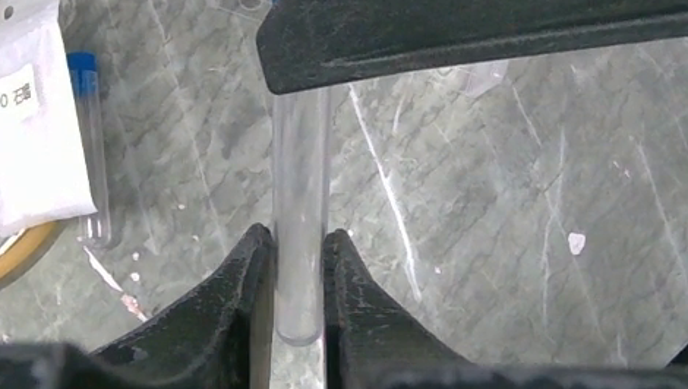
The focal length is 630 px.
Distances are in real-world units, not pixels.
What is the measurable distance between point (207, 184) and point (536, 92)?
162 mm

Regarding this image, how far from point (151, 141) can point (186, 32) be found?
5.2cm

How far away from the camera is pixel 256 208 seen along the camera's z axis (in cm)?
28.3

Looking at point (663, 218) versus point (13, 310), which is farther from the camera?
point (663, 218)

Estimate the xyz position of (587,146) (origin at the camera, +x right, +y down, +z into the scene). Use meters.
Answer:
(0.118, -0.023, 0.307)

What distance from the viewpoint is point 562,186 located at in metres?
0.304

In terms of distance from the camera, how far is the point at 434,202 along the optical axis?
0.295 metres

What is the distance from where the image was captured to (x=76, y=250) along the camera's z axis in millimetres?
271

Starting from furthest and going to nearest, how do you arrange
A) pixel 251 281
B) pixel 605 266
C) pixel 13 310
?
pixel 605 266 > pixel 13 310 > pixel 251 281

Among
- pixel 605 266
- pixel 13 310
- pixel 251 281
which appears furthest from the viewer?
pixel 605 266

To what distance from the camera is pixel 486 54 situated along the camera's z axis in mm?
105

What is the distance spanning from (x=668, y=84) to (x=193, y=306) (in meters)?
0.295

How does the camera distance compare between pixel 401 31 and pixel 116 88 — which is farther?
pixel 116 88

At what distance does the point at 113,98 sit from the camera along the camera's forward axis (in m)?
0.277

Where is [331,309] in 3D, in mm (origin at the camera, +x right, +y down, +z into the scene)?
(-2, 17, 95)

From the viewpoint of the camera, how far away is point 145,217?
10.86 inches

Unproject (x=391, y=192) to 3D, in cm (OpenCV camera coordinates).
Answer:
(2.2, -0.1, 29.2)

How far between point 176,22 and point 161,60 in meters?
0.019

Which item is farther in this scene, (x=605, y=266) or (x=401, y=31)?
(x=605, y=266)

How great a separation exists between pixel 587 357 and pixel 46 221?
25.1cm

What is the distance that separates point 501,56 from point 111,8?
0.226 metres

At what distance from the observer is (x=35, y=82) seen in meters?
0.241

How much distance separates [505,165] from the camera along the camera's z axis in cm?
30.1
